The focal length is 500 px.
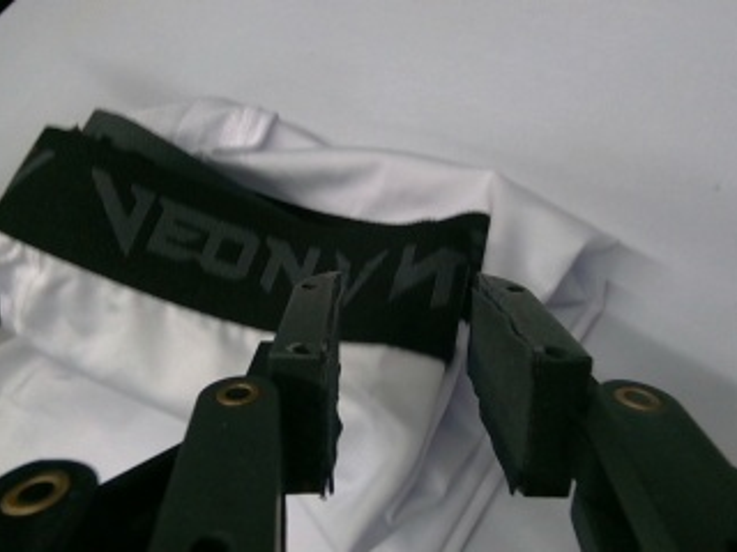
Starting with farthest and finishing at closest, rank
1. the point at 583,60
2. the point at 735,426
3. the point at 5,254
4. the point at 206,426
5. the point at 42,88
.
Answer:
1. the point at 42,88
2. the point at 583,60
3. the point at 5,254
4. the point at 735,426
5. the point at 206,426

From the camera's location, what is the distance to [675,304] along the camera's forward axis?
0.136 meters

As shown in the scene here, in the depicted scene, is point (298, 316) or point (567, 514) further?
point (567, 514)

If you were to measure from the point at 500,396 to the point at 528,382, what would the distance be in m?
0.012

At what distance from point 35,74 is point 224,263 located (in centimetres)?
33.9

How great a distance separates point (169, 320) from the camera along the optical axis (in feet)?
0.492

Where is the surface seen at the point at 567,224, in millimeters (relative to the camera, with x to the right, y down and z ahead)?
(56, -15, 142)

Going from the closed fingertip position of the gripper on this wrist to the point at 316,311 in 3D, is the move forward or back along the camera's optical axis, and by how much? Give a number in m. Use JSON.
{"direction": "back", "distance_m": 0.028}

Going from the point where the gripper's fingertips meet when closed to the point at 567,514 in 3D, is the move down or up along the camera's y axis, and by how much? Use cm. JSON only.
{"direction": "down", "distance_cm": 5.2}

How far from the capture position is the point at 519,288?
9.3 cm

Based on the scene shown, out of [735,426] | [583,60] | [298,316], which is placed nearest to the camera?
[298,316]

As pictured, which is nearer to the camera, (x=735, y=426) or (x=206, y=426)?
(x=206, y=426)

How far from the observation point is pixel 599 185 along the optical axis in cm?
16.0

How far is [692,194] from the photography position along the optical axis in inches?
5.80

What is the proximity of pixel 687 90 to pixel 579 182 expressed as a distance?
0.150ft

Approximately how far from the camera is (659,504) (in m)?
0.050

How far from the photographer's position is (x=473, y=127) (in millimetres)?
190

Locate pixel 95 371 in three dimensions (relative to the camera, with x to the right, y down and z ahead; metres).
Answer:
(-0.086, 0.030, 0.155)

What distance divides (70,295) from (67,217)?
0.024 m

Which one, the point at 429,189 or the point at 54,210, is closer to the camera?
the point at 54,210

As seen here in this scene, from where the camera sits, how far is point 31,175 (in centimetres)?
15.3

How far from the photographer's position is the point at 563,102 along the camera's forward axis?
7.06 inches

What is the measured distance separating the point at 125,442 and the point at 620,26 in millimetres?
240

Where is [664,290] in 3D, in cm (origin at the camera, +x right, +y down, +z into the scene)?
(8.1, 0.4, 13.9)

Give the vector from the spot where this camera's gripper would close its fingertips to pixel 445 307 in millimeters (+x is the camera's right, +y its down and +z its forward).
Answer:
(14, 2, 17)

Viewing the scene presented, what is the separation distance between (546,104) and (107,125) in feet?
0.499

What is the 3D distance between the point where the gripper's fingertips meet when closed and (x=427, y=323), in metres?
0.018
